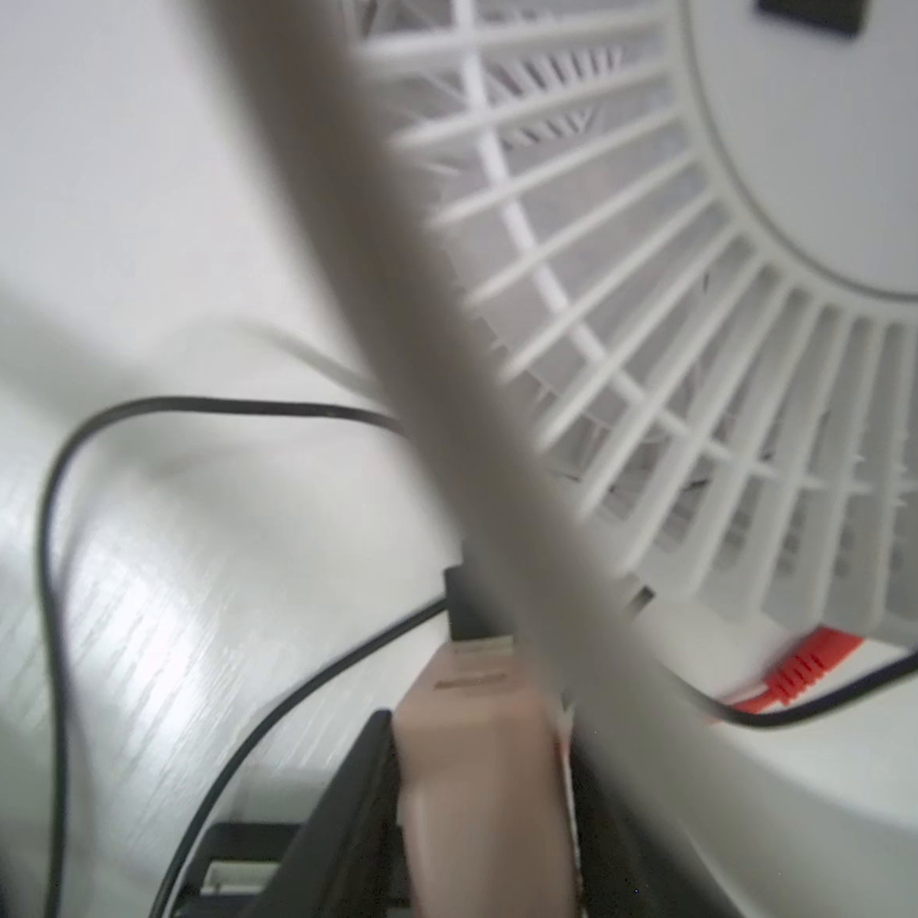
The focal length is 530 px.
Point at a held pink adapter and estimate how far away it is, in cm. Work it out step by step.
Location: (469, 776)
Edge pixels: (400, 787), (564, 776)
Span in the image = sqrt((564 - 400)^2 + (787 - 776)^2) = 164 px
Physical span ≈ 2.2 cm
Distance from the camera = focal length * physical span / span in the image = 530 * 2.2 / 164 = 7.1 cm
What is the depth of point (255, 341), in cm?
11.1
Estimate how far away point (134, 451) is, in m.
0.110
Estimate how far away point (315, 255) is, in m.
0.110
